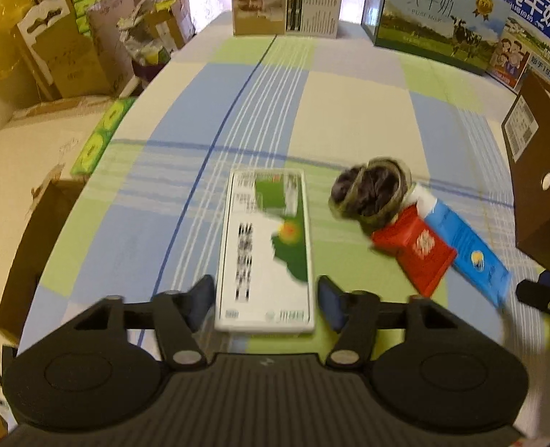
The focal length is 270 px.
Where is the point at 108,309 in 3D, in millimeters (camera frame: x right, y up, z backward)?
(-59, -31, -79)

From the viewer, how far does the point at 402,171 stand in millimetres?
187

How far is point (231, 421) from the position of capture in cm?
4.2

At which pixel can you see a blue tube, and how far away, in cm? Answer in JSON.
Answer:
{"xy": [469, 252], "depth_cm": 18.8}

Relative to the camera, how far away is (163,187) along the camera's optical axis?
0.225 meters

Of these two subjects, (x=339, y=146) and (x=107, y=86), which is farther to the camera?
(x=107, y=86)

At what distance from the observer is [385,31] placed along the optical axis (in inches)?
14.04

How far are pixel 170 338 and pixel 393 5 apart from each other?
519mm

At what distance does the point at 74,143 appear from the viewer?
65.1cm

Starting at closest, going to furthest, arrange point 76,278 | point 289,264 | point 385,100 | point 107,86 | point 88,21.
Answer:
point 289,264 < point 76,278 < point 385,100 < point 88,21 < point 107,86

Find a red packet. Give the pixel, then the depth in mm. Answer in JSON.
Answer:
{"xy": [414, 252], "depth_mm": 175}

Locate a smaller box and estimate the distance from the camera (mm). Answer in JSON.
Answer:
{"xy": [285, 11], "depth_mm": 344}

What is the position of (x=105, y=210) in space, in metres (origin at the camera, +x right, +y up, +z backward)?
(-0.154, 0.011, -0.211)

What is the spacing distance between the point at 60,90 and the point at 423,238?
4.092ft

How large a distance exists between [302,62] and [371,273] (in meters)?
0.308

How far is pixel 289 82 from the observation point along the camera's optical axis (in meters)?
0.309

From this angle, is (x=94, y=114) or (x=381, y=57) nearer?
(x=381, y=57)

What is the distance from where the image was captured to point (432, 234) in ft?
0.579

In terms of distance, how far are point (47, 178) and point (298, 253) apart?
825 millimetres

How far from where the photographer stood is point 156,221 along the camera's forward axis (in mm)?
208
